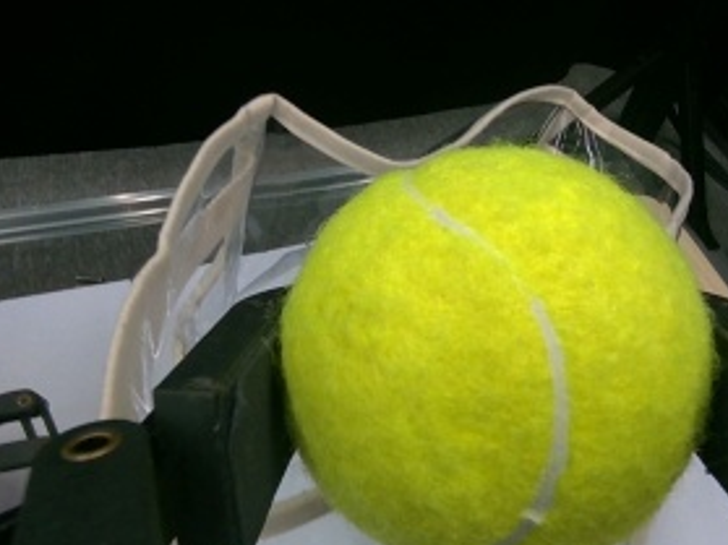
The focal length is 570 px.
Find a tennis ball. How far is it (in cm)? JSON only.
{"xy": [497, 353], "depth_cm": 6.7}
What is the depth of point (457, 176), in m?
0.078
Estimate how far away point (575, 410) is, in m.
0.067
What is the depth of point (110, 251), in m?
1.143
